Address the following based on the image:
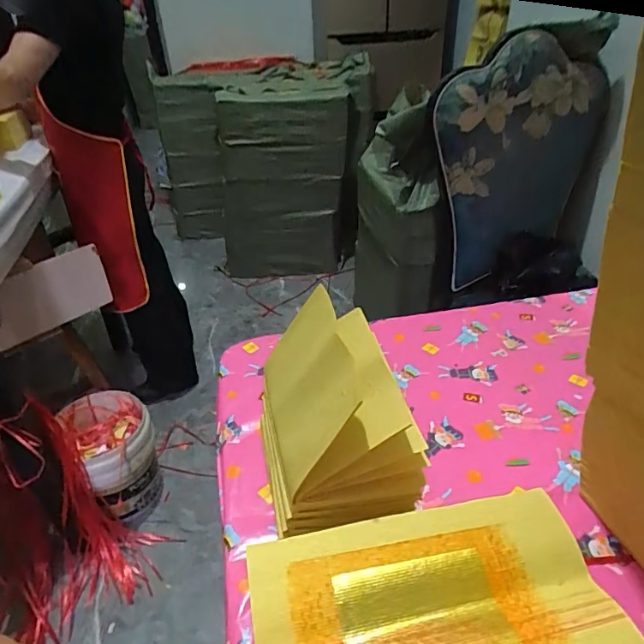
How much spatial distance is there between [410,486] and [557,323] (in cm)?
42.4

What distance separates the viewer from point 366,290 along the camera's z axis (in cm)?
153.8

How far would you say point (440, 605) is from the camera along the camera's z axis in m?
0.324

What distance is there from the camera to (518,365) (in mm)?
655

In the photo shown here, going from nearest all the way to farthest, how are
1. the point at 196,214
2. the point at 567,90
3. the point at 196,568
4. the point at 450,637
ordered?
1. the point at 450,637
2. the point at 567,90
3. the point at 196,568
4. the point at 196,214

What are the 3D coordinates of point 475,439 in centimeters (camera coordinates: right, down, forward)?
(17.5, 13.4, 55.9)

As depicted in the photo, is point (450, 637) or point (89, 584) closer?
point (450, 637)

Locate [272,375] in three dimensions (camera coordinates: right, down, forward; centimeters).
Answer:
(-5.1, 5.5, 50.7)

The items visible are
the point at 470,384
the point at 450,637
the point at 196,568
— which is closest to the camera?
the point at 450,637

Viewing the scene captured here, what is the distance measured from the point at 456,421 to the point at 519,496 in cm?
20.0

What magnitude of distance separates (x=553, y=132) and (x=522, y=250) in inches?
11.21

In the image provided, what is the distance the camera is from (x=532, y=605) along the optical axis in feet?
1.055

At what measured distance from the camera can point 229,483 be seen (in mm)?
527

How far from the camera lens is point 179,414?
1.613m

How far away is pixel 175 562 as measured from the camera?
122.0 cm

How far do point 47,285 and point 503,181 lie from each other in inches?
45.81

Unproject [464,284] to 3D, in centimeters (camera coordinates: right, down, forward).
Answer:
(39.2, -10.2, 135.0)

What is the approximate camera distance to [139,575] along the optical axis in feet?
3.892

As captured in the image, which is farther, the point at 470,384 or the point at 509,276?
the point at 509,276

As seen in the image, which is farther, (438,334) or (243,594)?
(438,334)

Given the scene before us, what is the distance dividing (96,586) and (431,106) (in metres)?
1.339

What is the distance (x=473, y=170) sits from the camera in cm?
112.5

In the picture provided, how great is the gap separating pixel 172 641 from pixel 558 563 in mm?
1052
